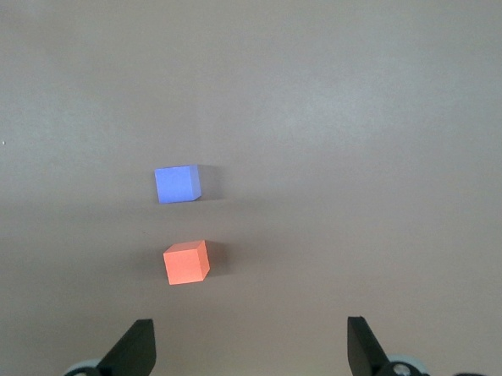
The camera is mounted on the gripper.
Input: Robot, how far forward along the gripper's pointing direction is the orange block seen at x=187, y=261 from your fingertips? (Unit: mm)
Output: Approximately 408 millimetres.
Input: Robot, how far forward along the gripper's pointing direction is the blue block seen at x=178, y=182 from your fingertips? (Unit: mm)
Output: Approximately 397 millimetres.
Input: What's the left-right and up-down distance between where the gripper is pointing and the blue block seen at x=178, y=182? (Unit: mm)
Output: Slide 145 millimetres left and 52 millimetres up.
Input: Is the orange block seen at x=187, y=261 sitting left or right of the fingertips?
Output: From what I can see, left.
